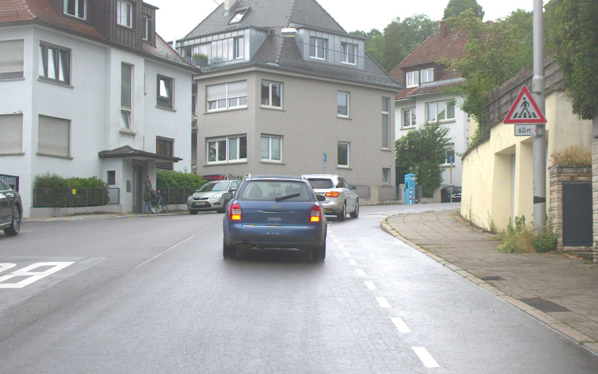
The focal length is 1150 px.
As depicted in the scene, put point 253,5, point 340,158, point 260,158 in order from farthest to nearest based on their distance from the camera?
point 253,5 → point 340,158 → point 260,158

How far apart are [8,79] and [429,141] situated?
32.9 m

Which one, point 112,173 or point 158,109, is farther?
point 158,109

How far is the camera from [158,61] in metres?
54.5

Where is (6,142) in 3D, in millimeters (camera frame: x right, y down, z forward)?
(-11957, -1794, 46721)

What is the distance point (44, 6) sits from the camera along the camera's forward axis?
47.3 metres

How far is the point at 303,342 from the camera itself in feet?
33.5

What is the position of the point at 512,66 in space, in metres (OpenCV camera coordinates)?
(6.03, -3.38, 32.51)

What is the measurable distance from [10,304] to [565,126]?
41.9 feet

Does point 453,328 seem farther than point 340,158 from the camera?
No

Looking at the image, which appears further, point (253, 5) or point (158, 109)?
point (253, 5)

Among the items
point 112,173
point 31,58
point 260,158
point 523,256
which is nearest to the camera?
point 523,256

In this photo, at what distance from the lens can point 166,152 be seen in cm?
5496

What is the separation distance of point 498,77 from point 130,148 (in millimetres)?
23800

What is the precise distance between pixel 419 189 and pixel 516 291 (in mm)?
49936

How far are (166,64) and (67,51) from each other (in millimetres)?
7849

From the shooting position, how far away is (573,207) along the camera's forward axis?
2124cm

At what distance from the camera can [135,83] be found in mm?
52616

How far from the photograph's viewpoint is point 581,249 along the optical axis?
2116 centimetres

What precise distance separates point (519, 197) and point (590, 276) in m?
11.6

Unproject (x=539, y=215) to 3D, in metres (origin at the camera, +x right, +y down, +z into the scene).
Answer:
(5.25, 0.62, 25.09)

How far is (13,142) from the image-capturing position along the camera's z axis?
153 feet

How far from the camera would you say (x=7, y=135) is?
4671 centimetres
